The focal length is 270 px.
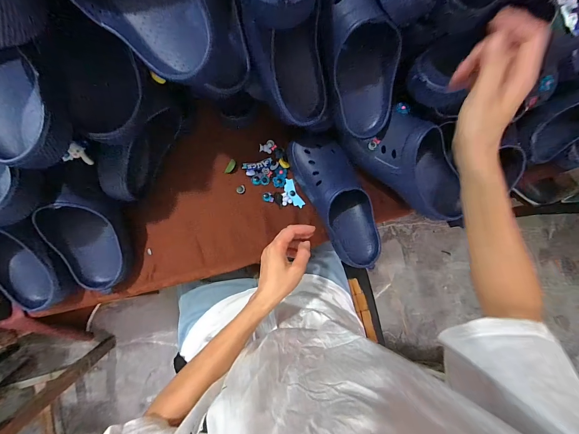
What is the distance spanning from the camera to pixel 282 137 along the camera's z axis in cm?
55.2

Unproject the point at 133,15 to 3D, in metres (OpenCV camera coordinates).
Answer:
(-0.168, -0.217, 0.294)

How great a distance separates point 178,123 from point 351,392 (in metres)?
0.477

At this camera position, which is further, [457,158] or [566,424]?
[457,158]

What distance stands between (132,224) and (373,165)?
0.447 meters

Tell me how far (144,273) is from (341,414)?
1.338 feet

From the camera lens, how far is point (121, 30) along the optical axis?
0.288 m

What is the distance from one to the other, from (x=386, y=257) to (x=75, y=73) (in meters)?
1.200

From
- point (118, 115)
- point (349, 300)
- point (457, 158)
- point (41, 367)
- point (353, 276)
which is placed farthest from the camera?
point (41, 367)

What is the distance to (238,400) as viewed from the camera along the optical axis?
0.860 ft

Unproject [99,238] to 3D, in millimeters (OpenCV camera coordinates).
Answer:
(-307, 34, 442)

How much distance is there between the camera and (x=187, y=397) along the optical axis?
34.6 centimetres

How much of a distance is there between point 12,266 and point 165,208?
0.240 m

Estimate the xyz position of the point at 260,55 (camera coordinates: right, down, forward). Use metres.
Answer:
(-0.040, -0.227, 0.384)

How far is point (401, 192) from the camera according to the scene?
51.0 centimetres

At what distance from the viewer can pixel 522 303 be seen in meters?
0.340

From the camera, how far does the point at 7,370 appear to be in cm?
100.9

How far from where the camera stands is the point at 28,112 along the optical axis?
0.318 metres

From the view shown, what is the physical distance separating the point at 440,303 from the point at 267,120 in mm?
1202

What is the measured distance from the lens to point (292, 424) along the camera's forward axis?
0.755 ft

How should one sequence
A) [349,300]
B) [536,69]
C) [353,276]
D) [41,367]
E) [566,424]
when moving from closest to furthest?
1. [566,424]
2. [536,69]
3. [349,300]
4. [353,276]
5. [41,367]

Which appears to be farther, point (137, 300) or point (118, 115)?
point (137, 300)
